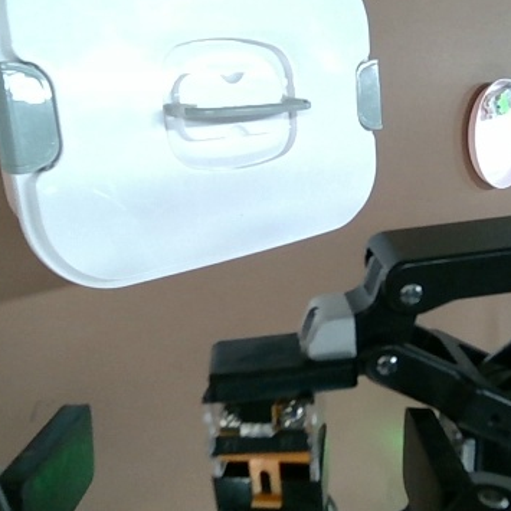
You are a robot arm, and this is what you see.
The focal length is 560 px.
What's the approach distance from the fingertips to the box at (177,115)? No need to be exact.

Approximately 10 inches.

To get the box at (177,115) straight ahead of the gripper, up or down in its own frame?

Up.

